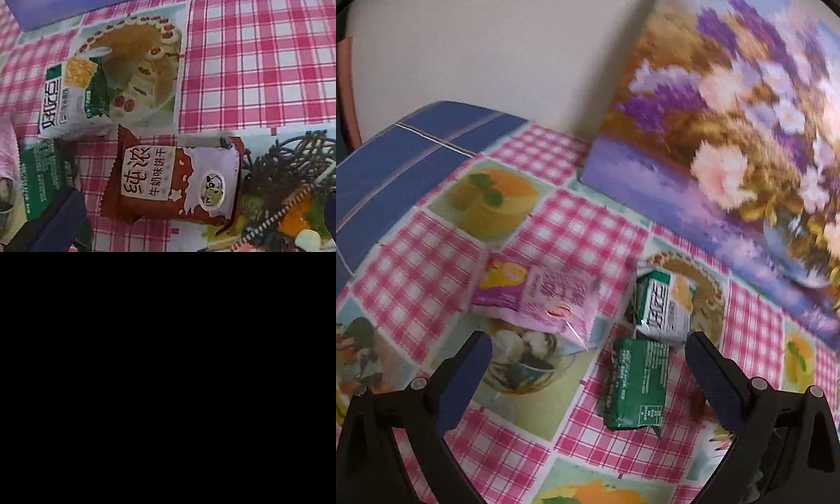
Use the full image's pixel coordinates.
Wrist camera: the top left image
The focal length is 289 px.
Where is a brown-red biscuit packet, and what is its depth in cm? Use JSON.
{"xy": [173, 180], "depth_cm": 15.2}
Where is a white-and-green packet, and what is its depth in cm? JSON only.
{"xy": [75, 102], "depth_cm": 19.8}
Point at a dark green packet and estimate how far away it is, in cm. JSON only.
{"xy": [46, 172], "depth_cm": 17.5}
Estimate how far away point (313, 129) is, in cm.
16.6
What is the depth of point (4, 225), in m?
0.199
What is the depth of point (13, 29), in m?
0.346
